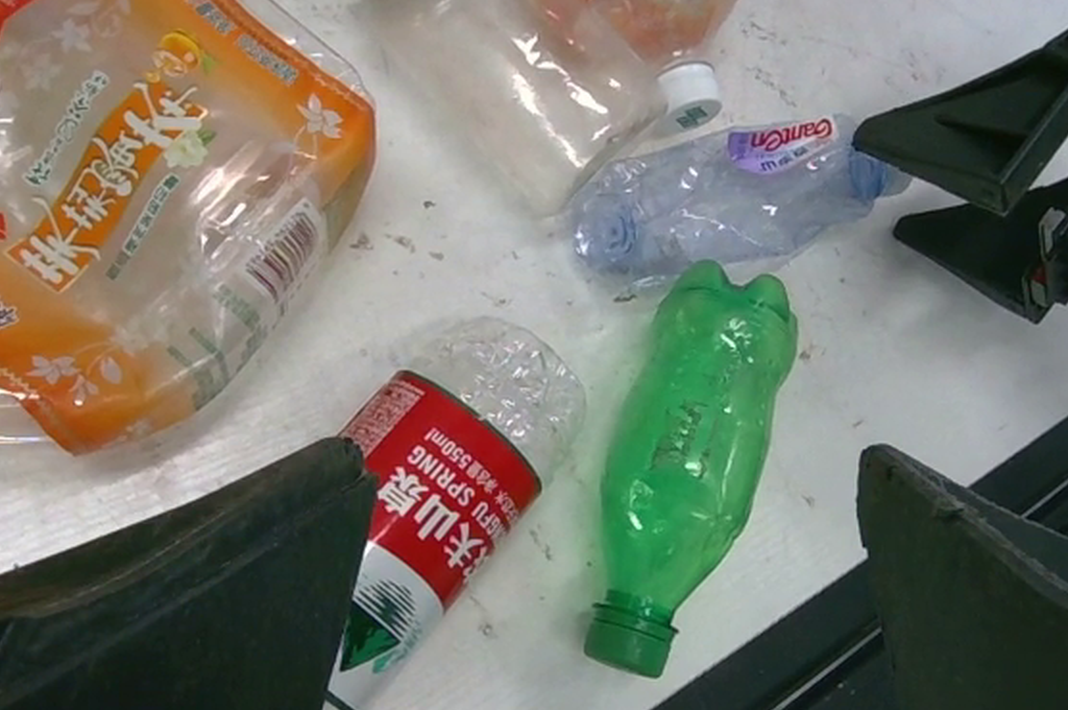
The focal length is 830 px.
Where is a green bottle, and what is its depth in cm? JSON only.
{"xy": [694, 419], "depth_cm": 31.5}
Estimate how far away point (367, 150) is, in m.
0.28
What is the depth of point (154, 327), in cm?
24.6
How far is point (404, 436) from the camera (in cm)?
25.8
